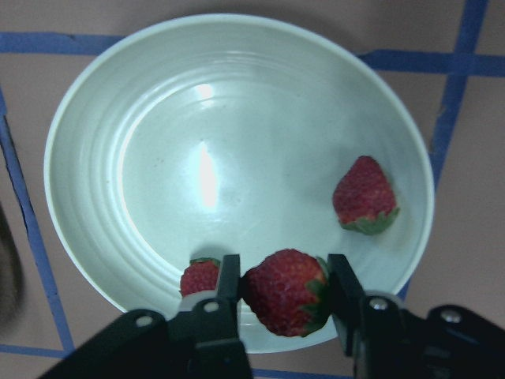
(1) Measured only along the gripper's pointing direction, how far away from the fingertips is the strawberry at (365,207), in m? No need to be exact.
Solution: 0.02 meters.
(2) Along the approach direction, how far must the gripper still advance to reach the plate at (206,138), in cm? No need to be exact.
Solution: 4 centimeters.
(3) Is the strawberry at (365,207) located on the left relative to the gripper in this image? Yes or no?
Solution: No.
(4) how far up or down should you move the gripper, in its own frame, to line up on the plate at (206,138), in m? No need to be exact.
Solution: Up by 0.06 meters.
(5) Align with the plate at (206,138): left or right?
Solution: Left.
